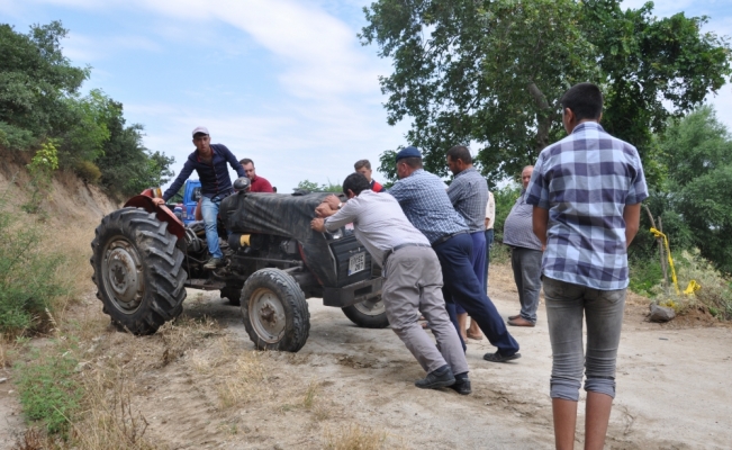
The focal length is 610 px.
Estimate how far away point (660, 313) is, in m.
8.445
